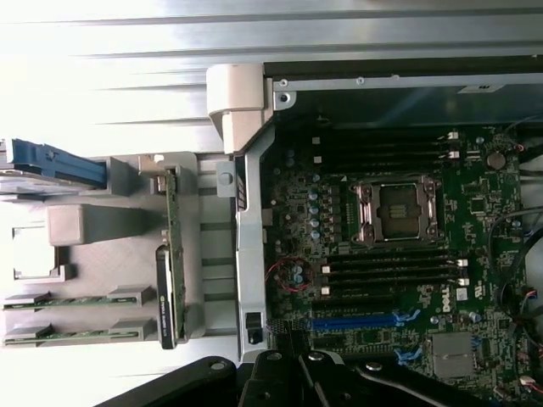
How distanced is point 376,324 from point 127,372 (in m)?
0.280

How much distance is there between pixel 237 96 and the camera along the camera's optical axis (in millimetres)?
214

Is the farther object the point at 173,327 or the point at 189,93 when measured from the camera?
the point at 189,93

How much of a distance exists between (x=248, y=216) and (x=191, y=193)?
16.7 centimetres

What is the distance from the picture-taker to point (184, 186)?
372 mm

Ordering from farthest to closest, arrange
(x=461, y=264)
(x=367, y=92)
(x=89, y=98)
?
(x=89, y=98) → (x=461, y=264) → (x=367, y=92)

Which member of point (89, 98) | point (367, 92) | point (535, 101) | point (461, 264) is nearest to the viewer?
point (367, 92)

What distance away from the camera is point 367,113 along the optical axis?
316 mm

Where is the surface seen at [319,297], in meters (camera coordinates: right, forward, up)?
(0.053, 0.361, -0.097)

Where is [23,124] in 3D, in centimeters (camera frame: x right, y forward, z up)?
(-28.2, 37.6, 9.5)

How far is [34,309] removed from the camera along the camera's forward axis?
34.0 cm

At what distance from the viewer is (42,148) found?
238 millimetres

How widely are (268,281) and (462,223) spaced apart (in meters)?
0.224

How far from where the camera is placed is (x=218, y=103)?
217mm

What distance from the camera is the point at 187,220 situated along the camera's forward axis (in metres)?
0.373

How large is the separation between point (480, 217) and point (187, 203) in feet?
1.073

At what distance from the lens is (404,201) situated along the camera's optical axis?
36.4cm

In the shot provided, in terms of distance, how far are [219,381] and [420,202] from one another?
0.326m

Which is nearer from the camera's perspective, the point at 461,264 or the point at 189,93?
the point at 461,264

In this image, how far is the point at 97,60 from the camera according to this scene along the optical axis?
383 millimetres

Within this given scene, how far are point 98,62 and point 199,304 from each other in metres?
0.302

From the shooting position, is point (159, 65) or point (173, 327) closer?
point (173, 327)

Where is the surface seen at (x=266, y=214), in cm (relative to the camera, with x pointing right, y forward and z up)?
(-0.4, 33.3, -0.7)
